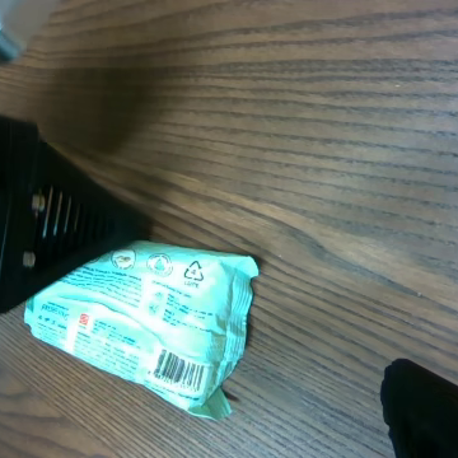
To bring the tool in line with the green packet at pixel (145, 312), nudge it left.
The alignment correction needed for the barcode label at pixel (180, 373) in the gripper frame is 0.3 centimeters left and 6.5 centimeters down.
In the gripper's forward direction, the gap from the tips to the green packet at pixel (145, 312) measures 8.6 centimeters.
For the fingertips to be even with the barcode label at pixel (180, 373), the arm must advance 6.9 centimeters.
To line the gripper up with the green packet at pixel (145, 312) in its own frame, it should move 1.9 centimeters left and 4.4 centimeters down.
